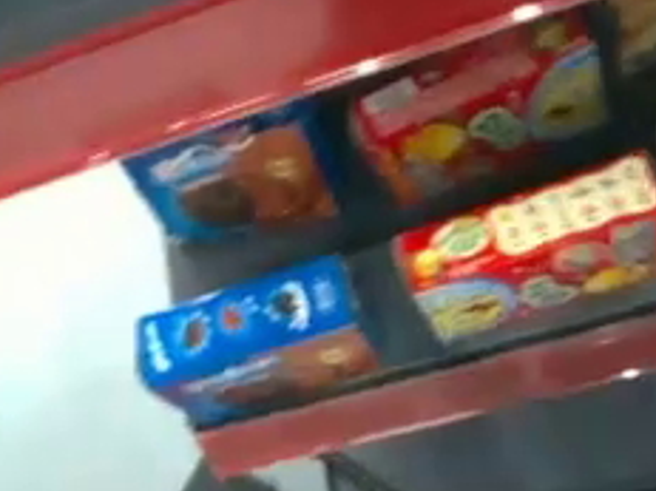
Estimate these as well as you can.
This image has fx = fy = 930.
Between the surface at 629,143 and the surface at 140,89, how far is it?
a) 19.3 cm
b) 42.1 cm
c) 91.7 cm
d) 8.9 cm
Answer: b
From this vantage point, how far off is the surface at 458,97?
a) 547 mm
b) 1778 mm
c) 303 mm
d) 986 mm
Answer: a
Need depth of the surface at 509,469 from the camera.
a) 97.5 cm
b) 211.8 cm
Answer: a
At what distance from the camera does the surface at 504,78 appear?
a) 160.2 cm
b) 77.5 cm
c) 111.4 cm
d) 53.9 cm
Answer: d
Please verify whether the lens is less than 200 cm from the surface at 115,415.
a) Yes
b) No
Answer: a
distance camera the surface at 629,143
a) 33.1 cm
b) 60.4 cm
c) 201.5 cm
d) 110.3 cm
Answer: b
